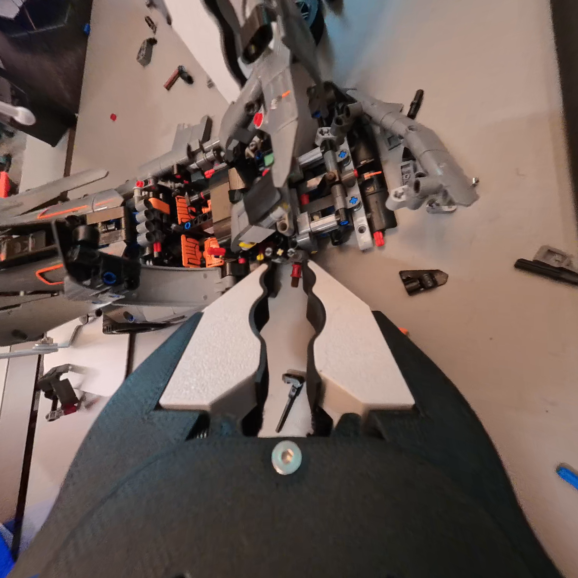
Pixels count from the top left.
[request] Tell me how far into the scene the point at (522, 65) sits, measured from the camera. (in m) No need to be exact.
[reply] around 0.13 meters
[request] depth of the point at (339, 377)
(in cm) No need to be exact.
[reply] around 7 centimeters
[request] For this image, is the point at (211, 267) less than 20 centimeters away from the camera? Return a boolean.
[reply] true
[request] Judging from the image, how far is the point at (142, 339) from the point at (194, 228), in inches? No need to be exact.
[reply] around 5 inches
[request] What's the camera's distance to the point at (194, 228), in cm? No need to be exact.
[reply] around 17 centimeters
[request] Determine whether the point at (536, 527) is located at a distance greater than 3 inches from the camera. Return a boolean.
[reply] true
